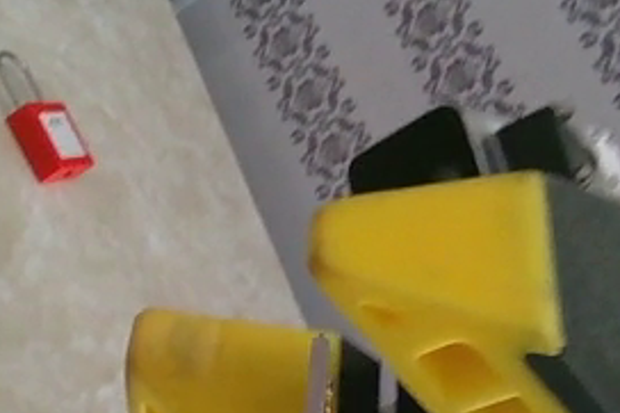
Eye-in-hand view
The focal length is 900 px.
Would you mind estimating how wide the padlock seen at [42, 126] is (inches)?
1.4 inches wide.
